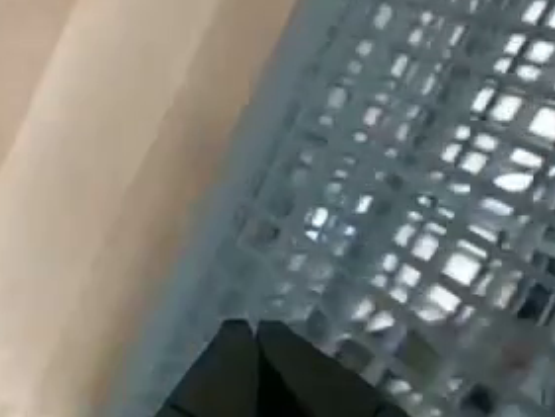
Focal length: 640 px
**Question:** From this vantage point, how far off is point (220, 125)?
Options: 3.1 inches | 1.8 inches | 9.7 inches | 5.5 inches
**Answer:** 9.7 inches

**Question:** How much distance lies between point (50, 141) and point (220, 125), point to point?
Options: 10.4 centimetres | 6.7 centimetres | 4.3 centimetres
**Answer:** 6.7 centimetres

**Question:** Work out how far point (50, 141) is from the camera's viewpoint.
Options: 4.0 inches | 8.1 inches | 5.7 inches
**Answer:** 8.1 inches

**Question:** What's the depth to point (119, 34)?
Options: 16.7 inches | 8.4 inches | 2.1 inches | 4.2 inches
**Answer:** 8.4 inches

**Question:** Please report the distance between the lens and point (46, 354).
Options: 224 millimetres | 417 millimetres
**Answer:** 224 millimetres

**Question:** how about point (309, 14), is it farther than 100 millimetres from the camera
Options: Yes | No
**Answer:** Yes

